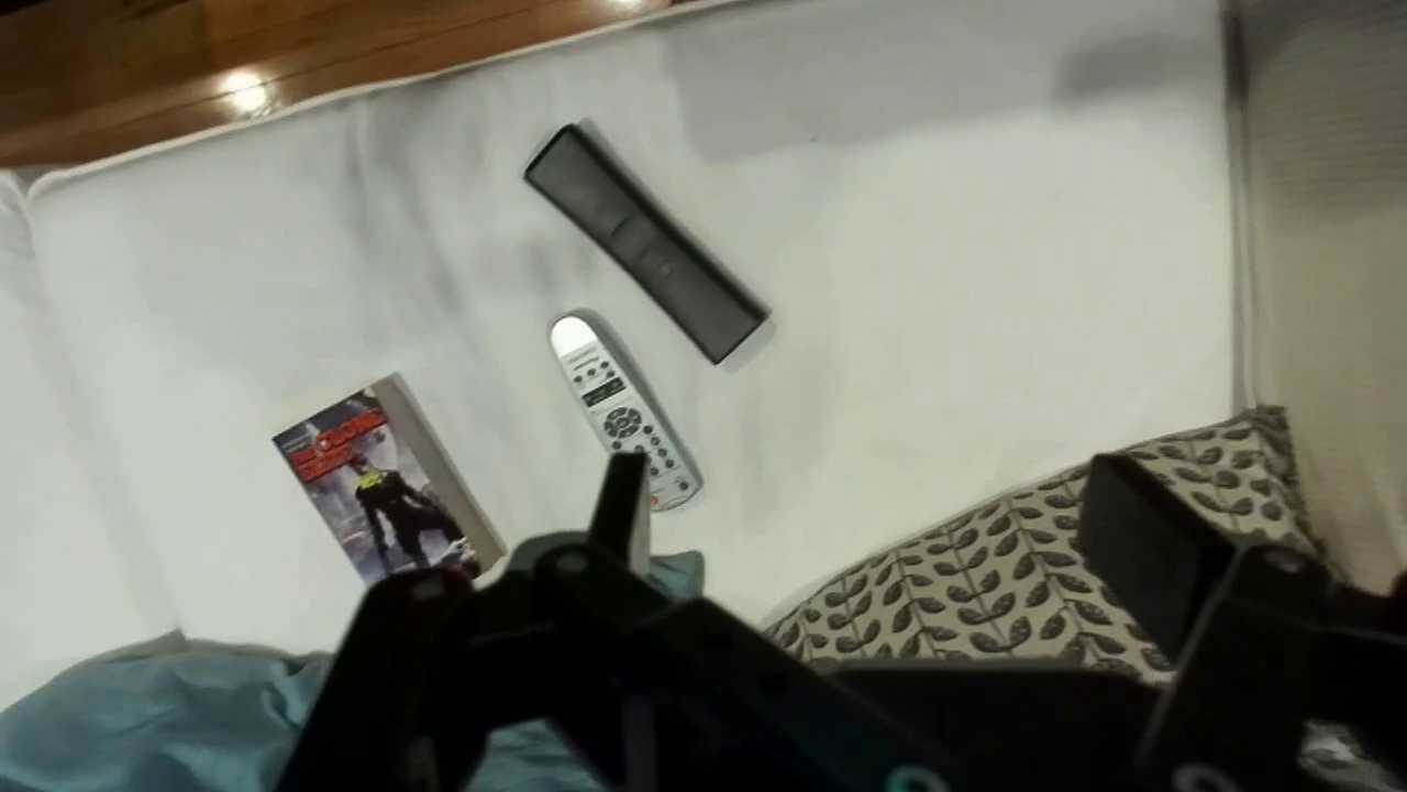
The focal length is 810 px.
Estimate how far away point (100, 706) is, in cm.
68.6
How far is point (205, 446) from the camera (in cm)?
68.3
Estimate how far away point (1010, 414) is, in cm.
57.7
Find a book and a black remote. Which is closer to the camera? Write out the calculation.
Book: at (368, 463), depth ≈ 62.9 cm
Black remote: at (574, 174), depth ≈ 55.8 cm
Comparison: 55.8 < 62.9
Answer: black remote
